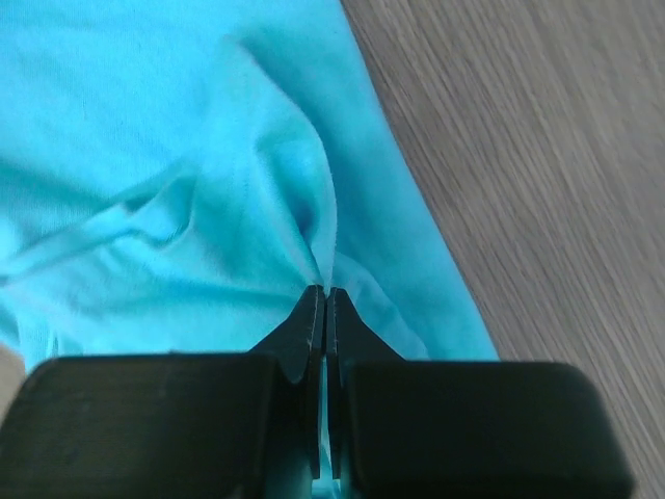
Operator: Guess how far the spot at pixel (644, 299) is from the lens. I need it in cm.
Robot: 18.0 centimeters
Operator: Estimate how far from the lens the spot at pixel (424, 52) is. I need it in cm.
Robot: 15.5 centimeters
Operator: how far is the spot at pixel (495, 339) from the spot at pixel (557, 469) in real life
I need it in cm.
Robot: 16.1 centimeters
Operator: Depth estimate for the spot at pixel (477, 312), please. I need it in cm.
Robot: 17.2 centimeters
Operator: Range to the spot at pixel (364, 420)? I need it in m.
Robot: 0.033 meters
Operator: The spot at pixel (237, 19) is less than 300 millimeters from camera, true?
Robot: yes
